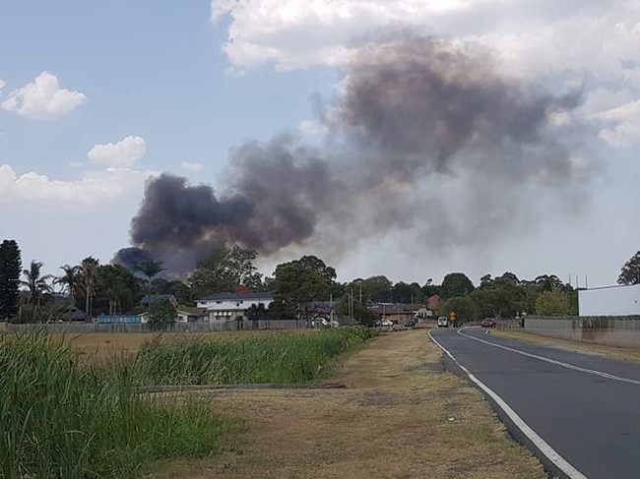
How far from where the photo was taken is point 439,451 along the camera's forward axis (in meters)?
11.0

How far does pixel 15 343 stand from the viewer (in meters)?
9.12

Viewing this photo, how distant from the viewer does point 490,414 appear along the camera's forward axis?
584 inches

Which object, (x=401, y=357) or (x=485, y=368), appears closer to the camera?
(x=485, y=368)

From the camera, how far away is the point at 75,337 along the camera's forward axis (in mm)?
10547

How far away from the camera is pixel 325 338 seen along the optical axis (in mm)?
42281

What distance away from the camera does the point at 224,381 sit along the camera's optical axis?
23.2 meters

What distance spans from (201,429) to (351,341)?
48149mm

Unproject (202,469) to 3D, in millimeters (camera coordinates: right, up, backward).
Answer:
(-1387, -2715, -9781)

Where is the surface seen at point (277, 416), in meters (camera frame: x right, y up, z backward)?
(-0.77, -3.20, -15.01)

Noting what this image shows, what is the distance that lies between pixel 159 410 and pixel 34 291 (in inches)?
336

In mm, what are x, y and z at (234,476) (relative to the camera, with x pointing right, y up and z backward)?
(-963, -2682, -9383)

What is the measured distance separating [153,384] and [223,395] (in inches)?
69.4

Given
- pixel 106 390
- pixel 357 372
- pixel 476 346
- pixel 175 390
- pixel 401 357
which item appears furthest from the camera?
pixel 476 346

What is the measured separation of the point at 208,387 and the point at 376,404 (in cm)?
519

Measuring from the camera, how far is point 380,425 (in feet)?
45.2

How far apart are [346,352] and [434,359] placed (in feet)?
39.2

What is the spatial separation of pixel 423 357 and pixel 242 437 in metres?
28.3

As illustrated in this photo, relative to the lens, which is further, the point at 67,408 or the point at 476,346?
the point at 476,346

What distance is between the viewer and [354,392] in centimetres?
2002

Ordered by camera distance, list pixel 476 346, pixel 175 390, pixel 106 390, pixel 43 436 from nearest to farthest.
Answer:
pixel 43 436 < pixel 106 390 < pixel 175 390 < pixel 476 346

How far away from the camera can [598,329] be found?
5484 cm

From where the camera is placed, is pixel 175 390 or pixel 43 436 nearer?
pixel 43 436
